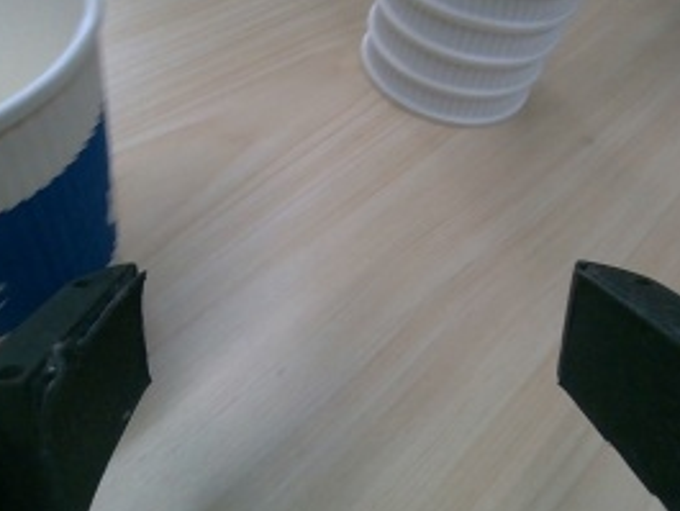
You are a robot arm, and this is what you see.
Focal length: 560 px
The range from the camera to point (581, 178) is 23.5 cm.
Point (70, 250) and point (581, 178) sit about 19.7 cm from each other.
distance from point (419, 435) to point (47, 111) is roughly 12.7 cm
